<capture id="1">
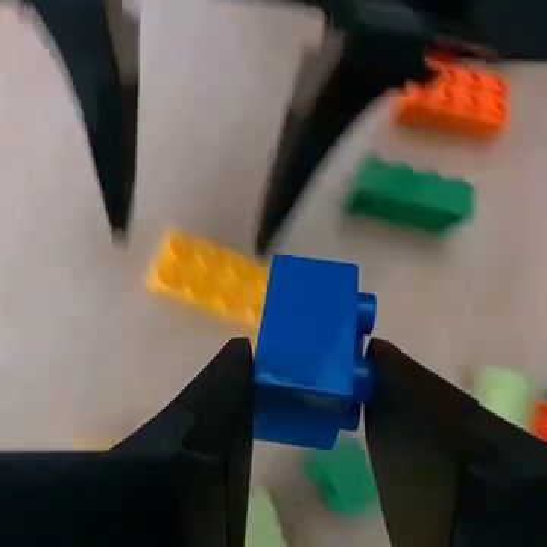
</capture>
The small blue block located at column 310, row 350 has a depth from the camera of 9.8 cm.
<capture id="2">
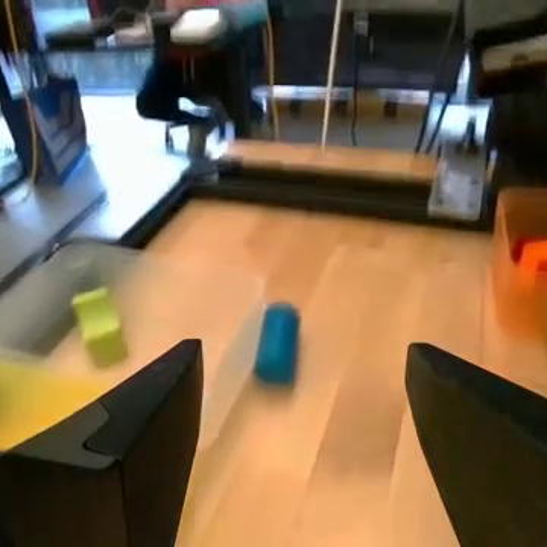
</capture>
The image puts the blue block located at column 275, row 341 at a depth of 36.4 cm.
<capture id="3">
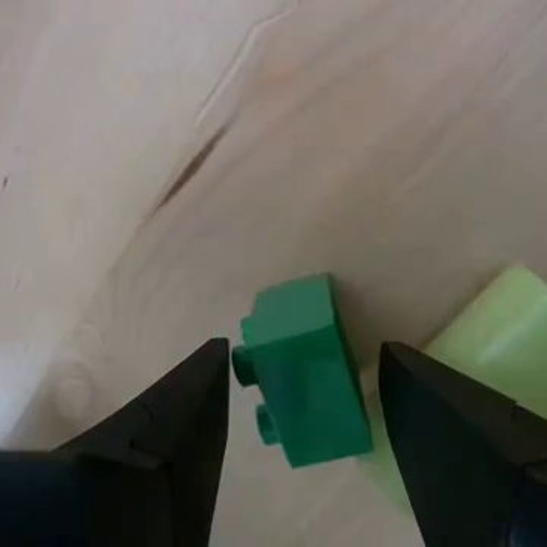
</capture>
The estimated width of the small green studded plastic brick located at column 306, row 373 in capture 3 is 2.0 cm.
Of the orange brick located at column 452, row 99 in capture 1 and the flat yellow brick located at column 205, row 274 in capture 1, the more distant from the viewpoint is the orange brick.
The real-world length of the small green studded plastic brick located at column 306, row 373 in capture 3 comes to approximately 4.3 cm.
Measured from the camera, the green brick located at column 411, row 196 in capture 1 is 25.6 cm away.
